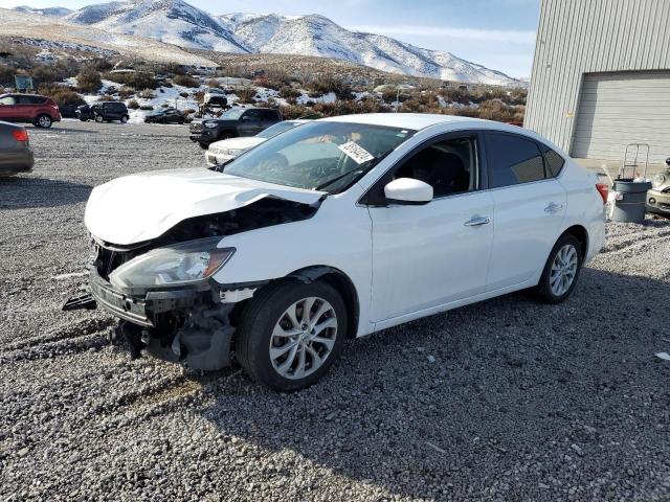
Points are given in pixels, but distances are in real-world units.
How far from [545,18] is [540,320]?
18478mm

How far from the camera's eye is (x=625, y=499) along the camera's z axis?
2.69 meters

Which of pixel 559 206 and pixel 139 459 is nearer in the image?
pixel 139 459

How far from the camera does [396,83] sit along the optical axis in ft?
235

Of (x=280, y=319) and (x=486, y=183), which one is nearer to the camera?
(x=280, y=319)

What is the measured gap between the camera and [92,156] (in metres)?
15.6

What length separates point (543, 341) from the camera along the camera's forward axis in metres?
4.49

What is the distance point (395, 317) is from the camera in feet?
12.7

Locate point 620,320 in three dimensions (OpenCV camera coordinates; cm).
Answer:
(252, 62, 504)

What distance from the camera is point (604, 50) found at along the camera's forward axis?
18766mm

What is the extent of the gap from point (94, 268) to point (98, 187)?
863 millimetres

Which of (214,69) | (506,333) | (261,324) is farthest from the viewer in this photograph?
(214,69)

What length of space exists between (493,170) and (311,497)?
2.92 meters

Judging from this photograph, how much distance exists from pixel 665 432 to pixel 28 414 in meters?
3.58

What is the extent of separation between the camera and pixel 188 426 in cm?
311

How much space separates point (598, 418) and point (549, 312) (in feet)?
6.09

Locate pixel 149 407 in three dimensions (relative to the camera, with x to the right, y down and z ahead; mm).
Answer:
(-1059, 892, 3246)

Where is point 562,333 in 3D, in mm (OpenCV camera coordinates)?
(1872, 676, 4684)

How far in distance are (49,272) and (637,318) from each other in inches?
218

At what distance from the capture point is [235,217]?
3537 mm

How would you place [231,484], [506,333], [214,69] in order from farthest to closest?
[214,69] > [506,333] > [231,484]

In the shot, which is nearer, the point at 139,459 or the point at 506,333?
the point at 139,459

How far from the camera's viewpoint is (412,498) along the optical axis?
2.65 meters
